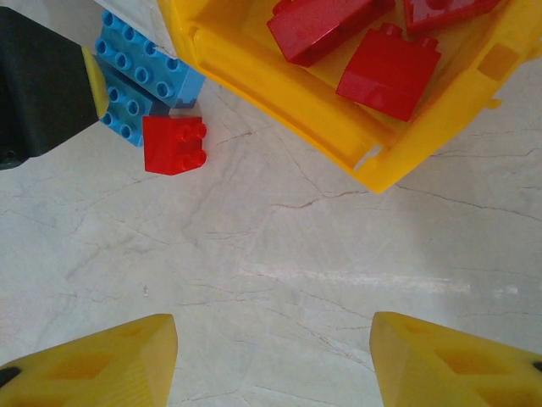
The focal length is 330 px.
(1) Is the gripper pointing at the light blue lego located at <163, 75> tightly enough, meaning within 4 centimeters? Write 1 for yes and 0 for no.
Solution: 0
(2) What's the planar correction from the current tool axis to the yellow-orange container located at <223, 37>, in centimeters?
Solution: left by 2.1, up by 7.4
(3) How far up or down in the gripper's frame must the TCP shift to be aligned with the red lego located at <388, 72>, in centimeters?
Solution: up by 6.1
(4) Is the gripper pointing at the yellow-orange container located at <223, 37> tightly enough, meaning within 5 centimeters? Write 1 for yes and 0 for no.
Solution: 0
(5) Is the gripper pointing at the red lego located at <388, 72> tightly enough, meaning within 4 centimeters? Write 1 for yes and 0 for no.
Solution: 0
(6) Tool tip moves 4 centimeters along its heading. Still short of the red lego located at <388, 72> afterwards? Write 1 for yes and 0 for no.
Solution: 1
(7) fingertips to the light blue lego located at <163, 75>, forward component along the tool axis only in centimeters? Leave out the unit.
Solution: 13.0
